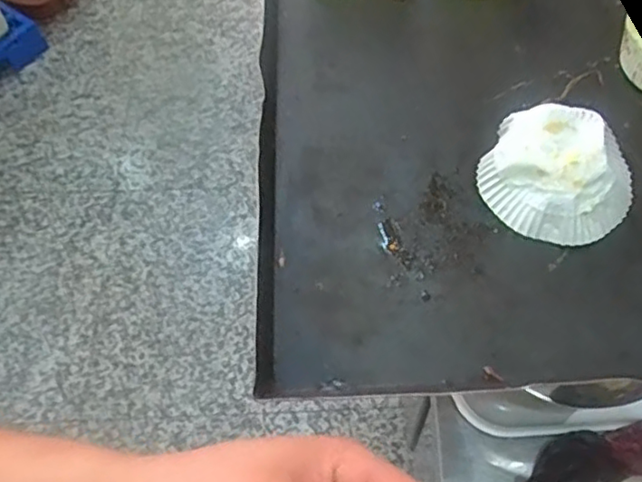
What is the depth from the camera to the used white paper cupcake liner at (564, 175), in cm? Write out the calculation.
Opposite edges: (476, 174), (631, 174)
Actual span parallel to the image plane ≈ 11.4 cm
Span in the image = 631 - 476 = 155 px
Focal length ≈ 640 px
Depth = focal length * actual span / span in the image = 640 * 11.4 / 155 = 47.1 cm
